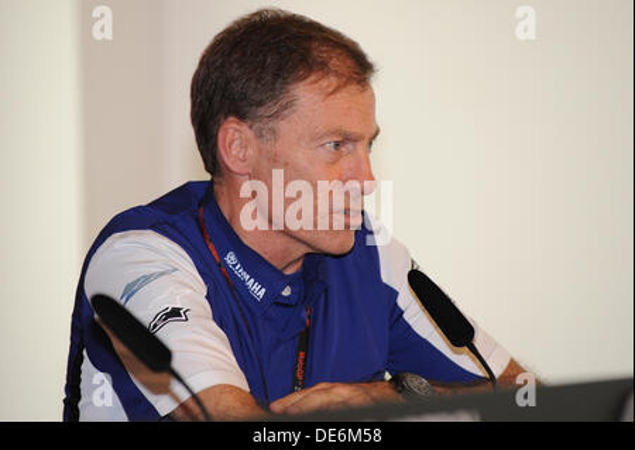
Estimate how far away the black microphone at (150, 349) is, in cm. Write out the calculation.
Edges: (90, 303), (211, 417)
Physical size parallel to the image plane ≈ 12.4 cm
Size in pixels = sqrt((211 - 90)^2 + (417 - 303)^2) = 166 px
Focal length ≈ 1970 px
Depth = focal length * physical size / size in pixels = 1970 * 12.4 / 166 = 147.2 cm
